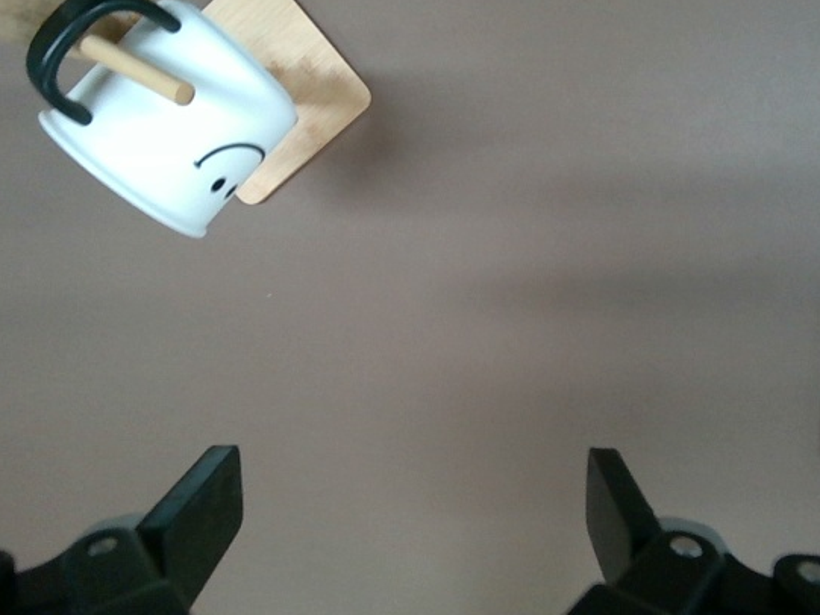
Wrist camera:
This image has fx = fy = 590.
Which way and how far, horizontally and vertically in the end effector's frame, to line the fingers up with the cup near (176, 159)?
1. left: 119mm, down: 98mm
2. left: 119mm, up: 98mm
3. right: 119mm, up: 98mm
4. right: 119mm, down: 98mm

2.

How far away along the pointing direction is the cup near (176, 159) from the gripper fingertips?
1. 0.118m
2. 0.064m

1.

